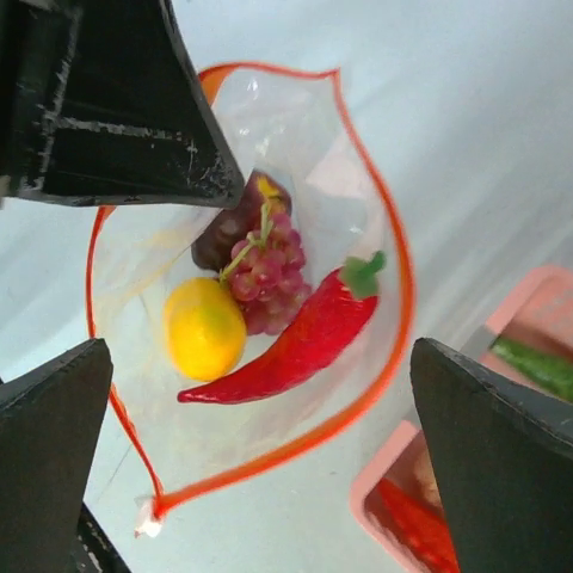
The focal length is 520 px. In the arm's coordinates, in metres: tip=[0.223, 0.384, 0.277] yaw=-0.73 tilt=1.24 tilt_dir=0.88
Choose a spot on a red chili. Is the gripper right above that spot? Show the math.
Red chili: at (288, 370)
Spot straight below the gripper: (301, 430)
Offset right in the picture ≈ 0.000 m
Offset up in the picture ≈ 0.018 m
Picture right, in the arm's axes = (cos(yaw), sin(yaw)) = (cos(-0.73), sin(-0.73)) = (0.745, -0.667)
Picture up, in the arm's axes = (-sin(yaw), cos(yaw)) = (0.667, 0.745)
Move = offset right * picture right + offset up * picture up = 0.000 * (0.745, -0.667) + 0.018 * (0.667, 0.745) = (0.012, 0.013) m
New position = tip + move = (0.223, 0.384) + (0.012, 0.013) = (0.235, 0.397) m
Distance to move = sqrt(0.012^2 + 0.013^2) = 0.018 m
Lined up (within 0.02 m)? 0.018 < 0.02, so yes
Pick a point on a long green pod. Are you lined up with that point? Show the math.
Long green pod: at (550, 370)
Spot straight below the gripper: (301, 430)
Offset right in the picture ≈ 0.181 m
Offset up in the picture ≈ 0.037 m
Picture right, in the arm's axes = (cos(yaw), sin(yaw)) = (cos(-0.73), sin(-0.73)) = (0.745, -0.667)
Picture up, in the arm's axes = (-sin(yaw), cos(yaw)) = (0.667, 0.745)
Move = offset right * picture right + offset up * picture up = 0.181 * (0.745, -0.667) + 0.037 * (0.667, 0.745) = (0.160, -0.093) m
New position = tip + move = (0.223, 0.384) + (0.160, -0.093) = (0.383, 0.291) m
Distance to move = sqrt(0.160^2 + (-0.093)^2) = 0.185 m
Lined up (within 0.02 m)? 0.185 >= 0.02, so no
